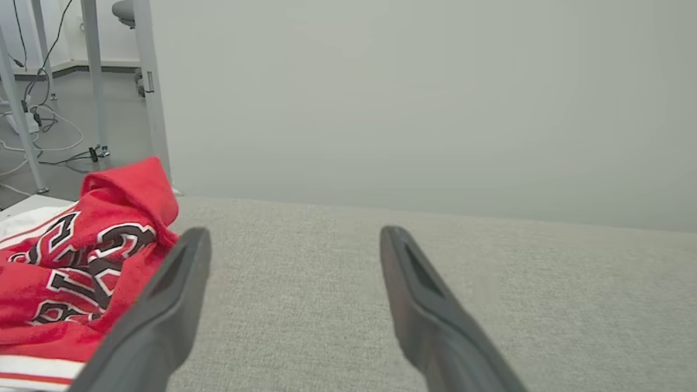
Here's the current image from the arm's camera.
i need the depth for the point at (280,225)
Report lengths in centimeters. Approximately 42.8 centimeters.
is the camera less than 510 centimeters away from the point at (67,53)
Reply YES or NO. YES.
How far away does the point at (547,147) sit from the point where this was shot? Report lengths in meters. Approximately 0.690 meters.
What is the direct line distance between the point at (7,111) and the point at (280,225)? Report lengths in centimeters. Approximately 227.5 centimeters.
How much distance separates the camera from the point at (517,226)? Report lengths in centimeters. Approximately 48.5 centimeters.
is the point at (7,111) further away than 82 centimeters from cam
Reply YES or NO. YES.
